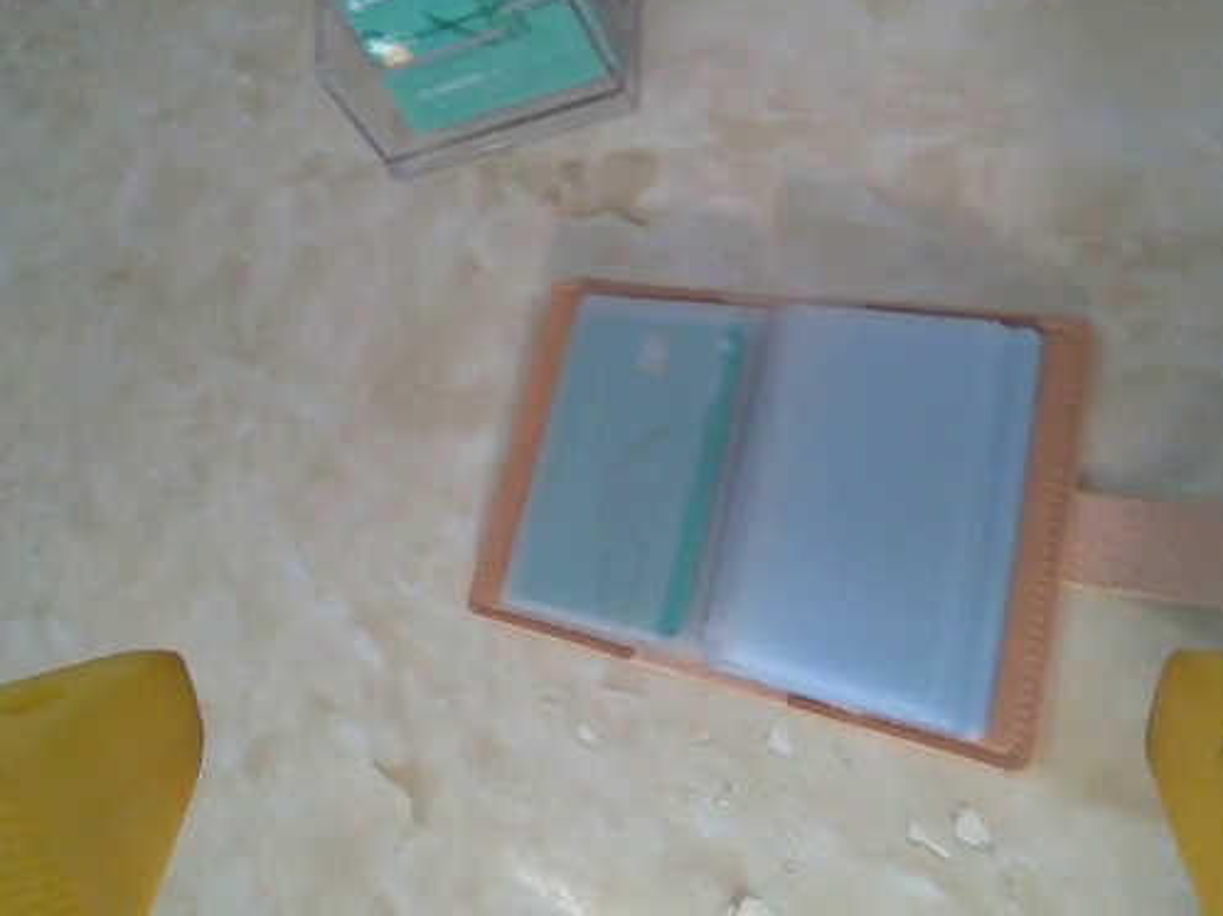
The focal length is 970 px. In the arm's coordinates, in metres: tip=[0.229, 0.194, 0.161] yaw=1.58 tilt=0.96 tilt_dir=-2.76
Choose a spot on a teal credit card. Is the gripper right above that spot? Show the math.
Teal credit card: pixel (623, 498)
Going straight down, the gripper lands at: (978, 733)
Offset right in the picture ≈ -0.087 m
Offset up in the picture ≈ 0.063 m
Picture right, in the arm's axes = (cos(yaw), sin(yaw)) = (cos(1.58), sin(1.58)) = (-0.009, 1.000)
Picture up, in the arm's axes = (-sin(yaw), cos(yaw)) = (-1.000, -0.009)
Move = offset right * picture right + offset up * picture up = -0.087 * (-0.009, 1.000) + 0.063 * (-1.000, -0.009) = (-0.062, -0.088) m
New position = tip + move = (0.229, 0.194) + (-0.062, -0.088) = (0.167, 0.106) m
Distance to move = sqrt((-0.062)^2 + (-0.088)^2) = 0.108 m
Lined up (within 0.02 m)? 0.108 >= 0.02, so no
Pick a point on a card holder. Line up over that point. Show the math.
Card holder: pixel (808, 503)
Going straight down, the gripper lands at: (978, 733)
Offset right in the picture ≈ -0.034 m
Offset up in the picture ≈ 0.055 m
Picture right, in the arm's axes = (cos(yaw), sin(yaw)) = (cos(1.58), sin(1.58)) = (-0.009, 1.000)
Picture up, in the arm's axes = (-sin(yaw), cos(yaw)) = (-1.000, -0.009)
Move = offset right * picture right + offset up * picture up = -0.034 * (-0.009, 1.000) + 0.055 * (-1.000, -0.009) = (-0.055, -0.034) m
New position = tip + move = (0.229, 0.194) + (-0.055, -0.034) = (0.174, 0.160) m
Distance to move = sqrt((-0.055)^2 + (-0.034)^2) = 0.065 m
Already lined up (within 0.02 m)? 0.065 >= 0.02, so no
